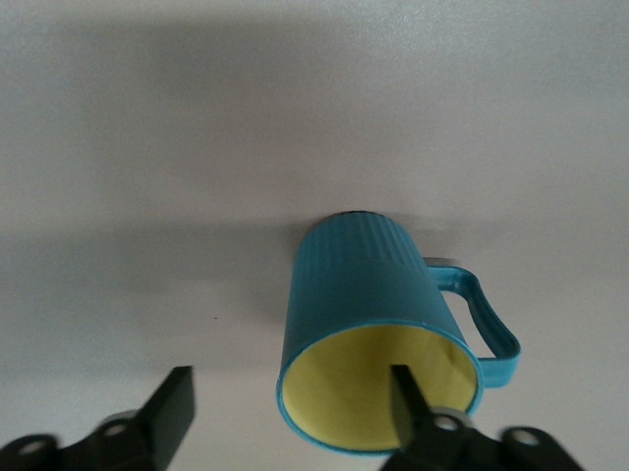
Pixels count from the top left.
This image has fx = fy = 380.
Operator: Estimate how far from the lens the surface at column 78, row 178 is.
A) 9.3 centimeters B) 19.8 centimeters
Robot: B
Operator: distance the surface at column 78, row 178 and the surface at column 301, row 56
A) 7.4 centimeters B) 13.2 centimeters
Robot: B
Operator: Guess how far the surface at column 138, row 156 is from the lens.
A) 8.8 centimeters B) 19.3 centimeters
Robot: B
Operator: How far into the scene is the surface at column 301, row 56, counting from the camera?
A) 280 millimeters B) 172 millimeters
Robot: B
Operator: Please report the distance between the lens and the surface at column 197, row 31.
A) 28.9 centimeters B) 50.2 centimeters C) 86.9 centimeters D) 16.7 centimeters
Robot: D
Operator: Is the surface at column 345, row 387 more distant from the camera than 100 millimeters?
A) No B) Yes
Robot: B
